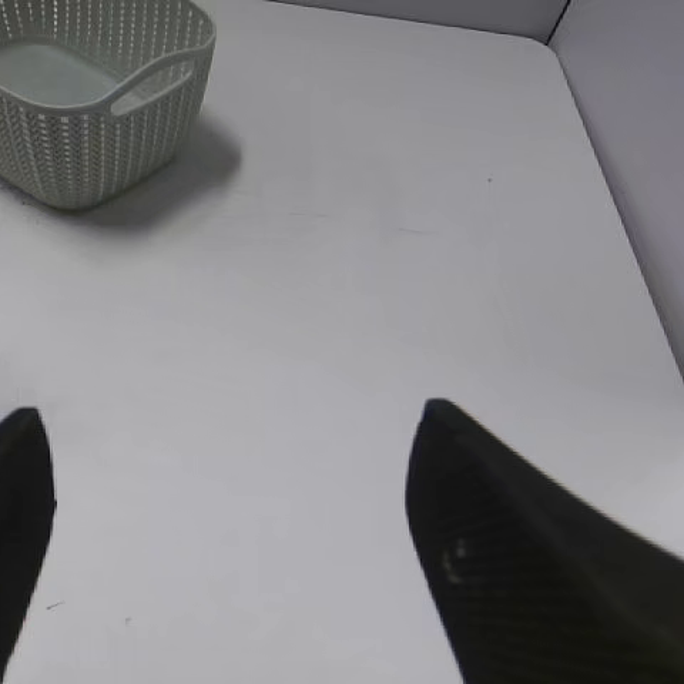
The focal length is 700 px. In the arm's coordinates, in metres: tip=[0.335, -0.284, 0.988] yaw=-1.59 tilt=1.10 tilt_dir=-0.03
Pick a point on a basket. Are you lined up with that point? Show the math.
Basket: at (54, 123)
Going straight down, the gripper lands: below the image
Error right in the image ≈ -0.089 m
Error up in the image ≈ 0.259 m
Image right, in the arm's axes = (cos(yaw), sin(yaw)) = (cos(-1.59), sin(-1.59)) = (-0.019, -1.000)
Image up, in the arm's axes = (-sin(yaw), cos(yaw)) = (1.000, -0.019)
Move = error right × image right + error up × image up = -0.089 × (-0.019, -1.000) + 0.259 × (1.000, -0.019) = (0.261, 0.084) m
New position = tip + move = (0.335, -0.284) + (0.261, 0.084) = (0.596, -0.200) m
Distance to move = √(0.261² + 0.084²) = 0.274 m
Lined up (within 0.02 m)? 0.274 ≥ 0.02, so no
